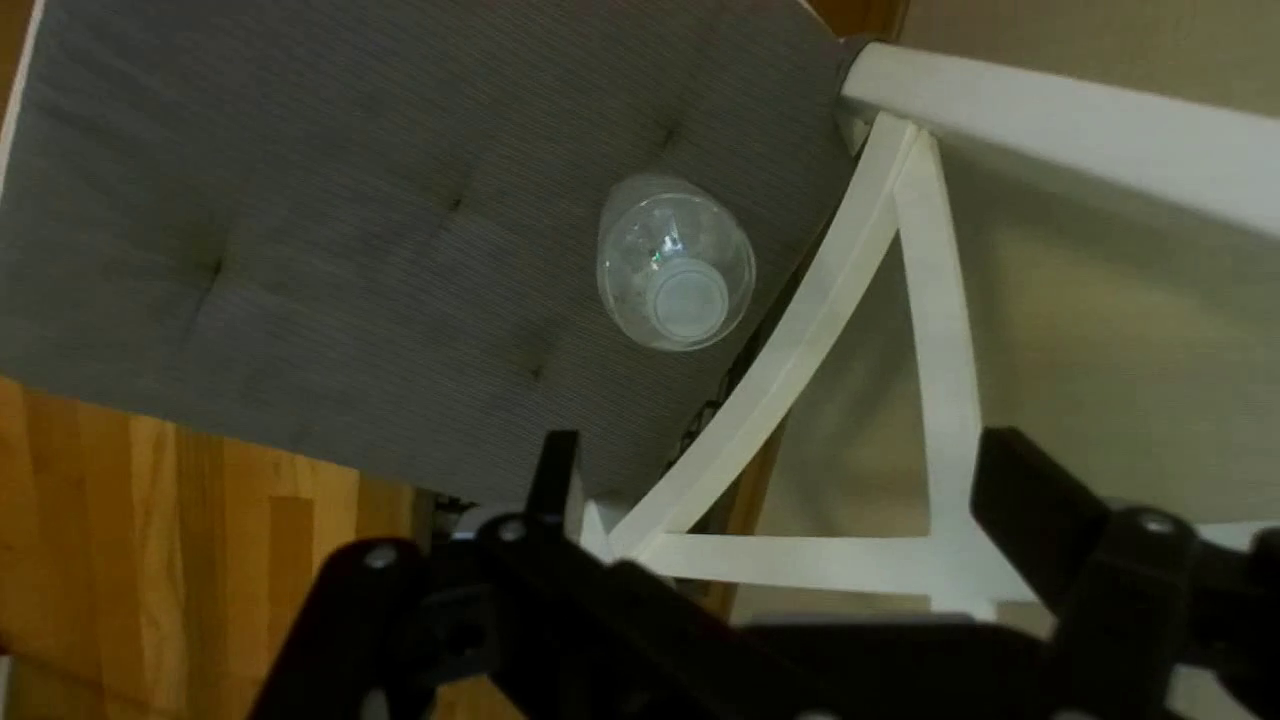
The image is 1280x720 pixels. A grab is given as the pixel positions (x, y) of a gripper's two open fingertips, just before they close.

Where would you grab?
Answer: [[649, 351], [711, 187]]

